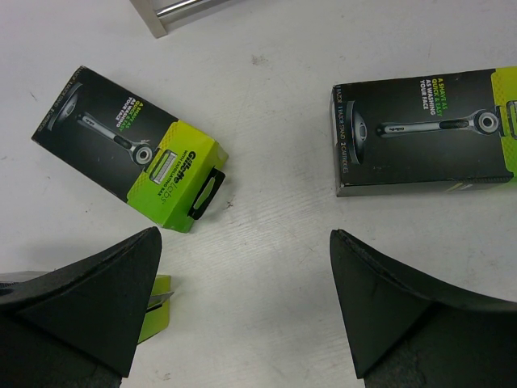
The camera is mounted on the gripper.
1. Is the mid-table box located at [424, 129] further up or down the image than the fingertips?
up
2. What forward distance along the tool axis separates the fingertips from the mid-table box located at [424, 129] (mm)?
136
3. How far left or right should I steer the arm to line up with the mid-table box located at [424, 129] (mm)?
right: 146
